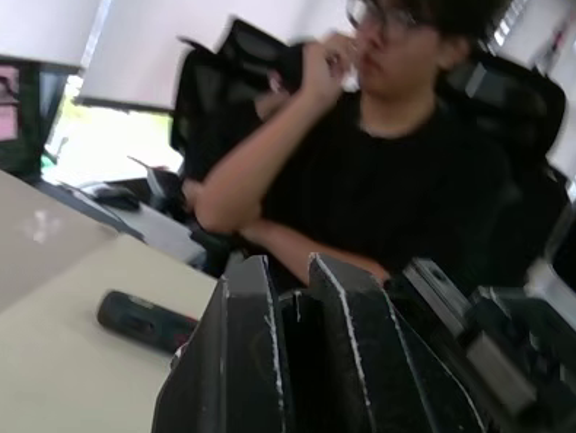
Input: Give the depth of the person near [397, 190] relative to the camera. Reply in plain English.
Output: 948 mm or so.
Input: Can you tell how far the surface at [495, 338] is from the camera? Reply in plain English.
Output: It's roughly 146 mm from the lens.
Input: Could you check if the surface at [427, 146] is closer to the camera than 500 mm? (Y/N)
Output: N.
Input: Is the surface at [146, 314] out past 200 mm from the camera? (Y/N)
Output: Y.
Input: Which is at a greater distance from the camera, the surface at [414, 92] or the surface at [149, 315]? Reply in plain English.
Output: It's the surface at [414, 92].
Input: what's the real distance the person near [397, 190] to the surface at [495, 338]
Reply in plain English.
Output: Close to 815 mm.
